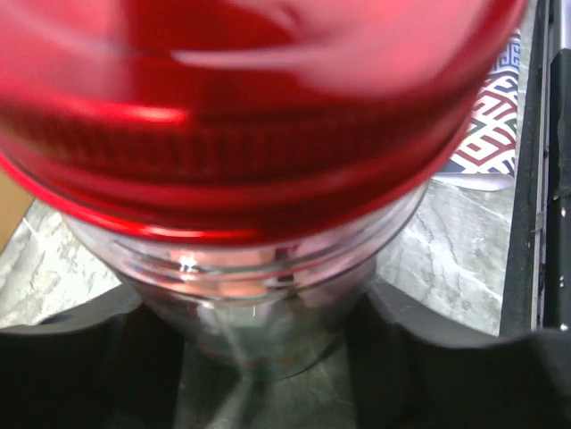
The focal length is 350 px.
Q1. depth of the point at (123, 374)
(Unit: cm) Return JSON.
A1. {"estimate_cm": 5.3}

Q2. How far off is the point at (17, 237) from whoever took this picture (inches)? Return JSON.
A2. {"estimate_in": 6.5}

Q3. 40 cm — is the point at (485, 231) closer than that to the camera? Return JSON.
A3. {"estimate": true}

